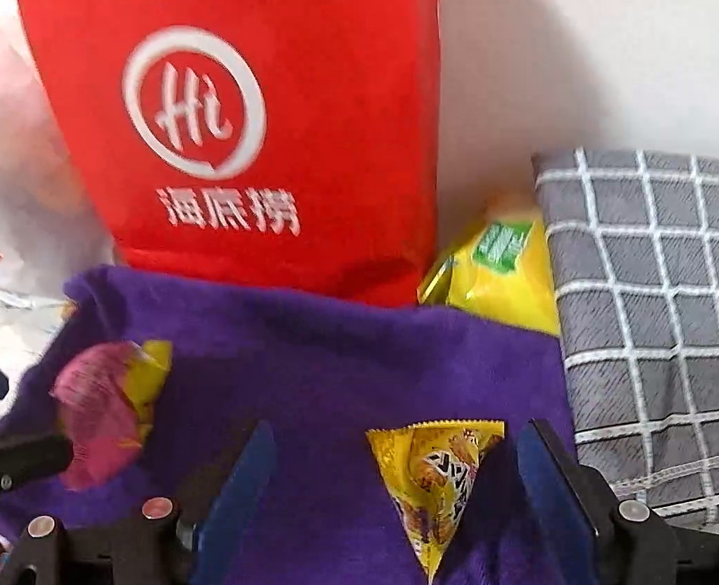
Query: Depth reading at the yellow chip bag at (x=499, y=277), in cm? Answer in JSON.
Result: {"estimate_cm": 24}
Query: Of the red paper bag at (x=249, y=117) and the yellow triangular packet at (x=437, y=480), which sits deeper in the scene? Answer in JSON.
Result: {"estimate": "red paper bag"}
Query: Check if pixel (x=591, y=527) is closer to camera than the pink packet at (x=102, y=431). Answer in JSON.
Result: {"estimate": true}
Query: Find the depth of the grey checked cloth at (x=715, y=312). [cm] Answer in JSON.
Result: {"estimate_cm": 20}
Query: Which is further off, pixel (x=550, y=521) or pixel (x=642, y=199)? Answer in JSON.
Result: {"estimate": "pixel (x=642, y=199)"}
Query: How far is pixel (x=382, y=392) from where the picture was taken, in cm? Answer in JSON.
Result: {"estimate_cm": 24}
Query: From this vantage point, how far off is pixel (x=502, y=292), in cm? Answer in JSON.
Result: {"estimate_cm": 23}
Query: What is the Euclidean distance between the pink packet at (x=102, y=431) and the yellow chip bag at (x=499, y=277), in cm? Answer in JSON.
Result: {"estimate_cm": 23}
